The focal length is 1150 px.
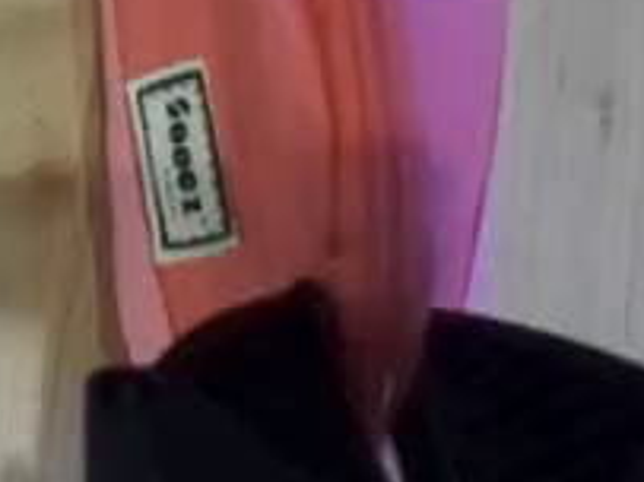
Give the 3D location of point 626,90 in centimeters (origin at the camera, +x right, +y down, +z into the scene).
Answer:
(6.9, -3.5, 29.0)

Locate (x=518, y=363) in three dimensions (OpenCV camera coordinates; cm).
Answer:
(2.6, 1.7, 16.8)

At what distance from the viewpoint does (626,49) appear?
0.955 feet

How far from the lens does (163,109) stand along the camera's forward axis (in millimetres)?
219

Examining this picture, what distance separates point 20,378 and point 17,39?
0.077 meters

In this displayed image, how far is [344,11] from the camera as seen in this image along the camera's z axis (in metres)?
0.195

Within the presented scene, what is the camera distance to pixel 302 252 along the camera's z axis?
0.642 ft

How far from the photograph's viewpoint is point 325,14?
195 mm

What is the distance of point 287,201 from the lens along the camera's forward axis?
19.8 cm

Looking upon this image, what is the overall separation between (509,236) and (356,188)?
0.317ft

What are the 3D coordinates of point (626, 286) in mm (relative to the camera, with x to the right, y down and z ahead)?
(68, 11, 284)

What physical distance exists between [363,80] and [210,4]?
0.036m

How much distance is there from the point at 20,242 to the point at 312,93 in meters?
0.090

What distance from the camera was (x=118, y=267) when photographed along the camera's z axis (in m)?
0.255

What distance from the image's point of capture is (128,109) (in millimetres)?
224

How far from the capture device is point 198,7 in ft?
0.700

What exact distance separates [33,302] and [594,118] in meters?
0.137
